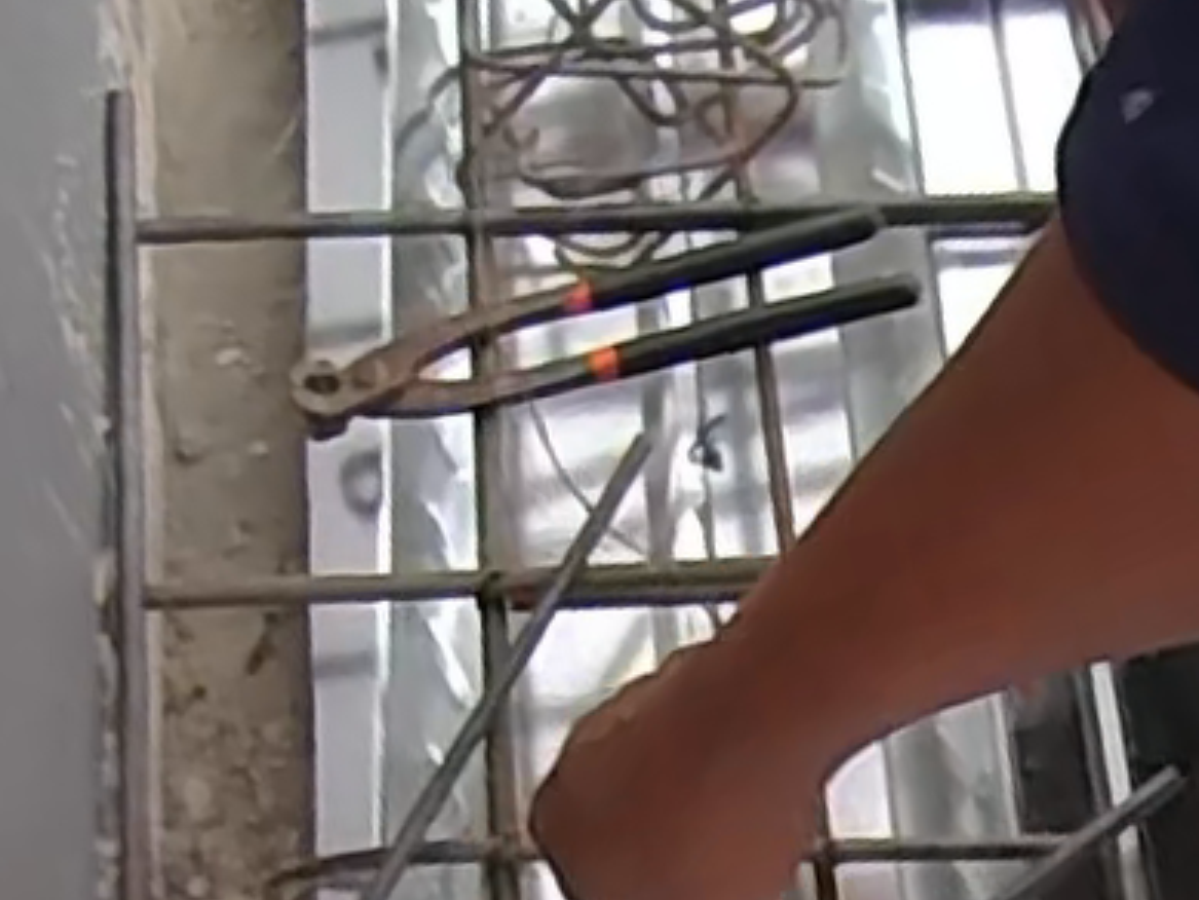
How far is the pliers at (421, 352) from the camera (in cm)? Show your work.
Opposite edges: (305, 423), (894, 277)
True size across the view ≈ 21.8 cm
Apparent size = √((894 − 305)² + (423 − 277)²) = 607 px
Focal length ≈ 1840 px
Distance from the camera = focal length × true size ÷ apparent size = 1840 × 21.8 ÷ 607 = 66.1 cm
